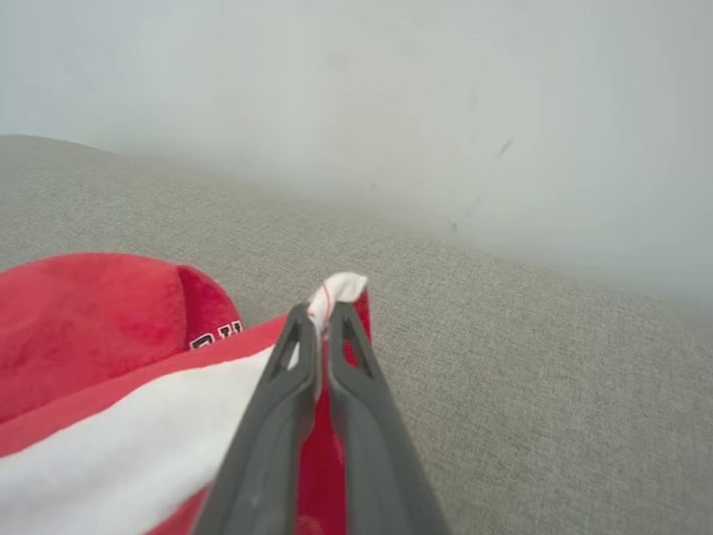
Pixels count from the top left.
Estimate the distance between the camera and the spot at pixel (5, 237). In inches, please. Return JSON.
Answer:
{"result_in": 12.7}
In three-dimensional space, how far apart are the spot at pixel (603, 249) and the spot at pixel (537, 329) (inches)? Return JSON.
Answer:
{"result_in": 8.3}
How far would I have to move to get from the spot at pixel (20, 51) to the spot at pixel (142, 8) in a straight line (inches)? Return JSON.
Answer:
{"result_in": 11.9}
